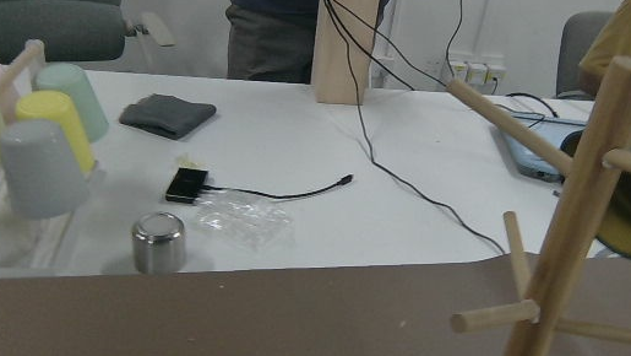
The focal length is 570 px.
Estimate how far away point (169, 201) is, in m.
0.768
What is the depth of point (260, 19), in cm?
135.5
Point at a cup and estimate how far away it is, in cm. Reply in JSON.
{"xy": [68, 79], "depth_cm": 71.1}
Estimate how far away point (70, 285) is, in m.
0.466
